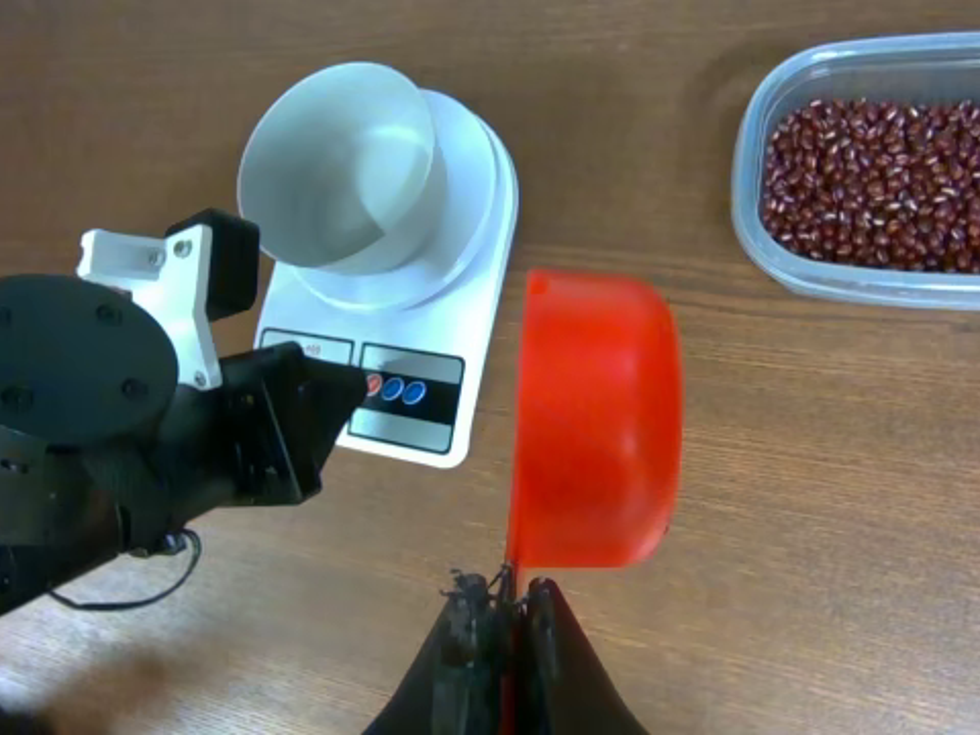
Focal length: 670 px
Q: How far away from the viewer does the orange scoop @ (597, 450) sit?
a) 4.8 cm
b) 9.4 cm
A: b)
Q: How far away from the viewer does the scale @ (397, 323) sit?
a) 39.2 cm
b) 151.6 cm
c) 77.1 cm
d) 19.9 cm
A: a)
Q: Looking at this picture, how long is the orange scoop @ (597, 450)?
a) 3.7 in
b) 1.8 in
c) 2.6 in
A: b)
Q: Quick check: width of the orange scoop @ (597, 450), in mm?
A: 24 mm.
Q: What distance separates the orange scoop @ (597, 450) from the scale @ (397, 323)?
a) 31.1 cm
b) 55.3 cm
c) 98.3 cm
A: a)
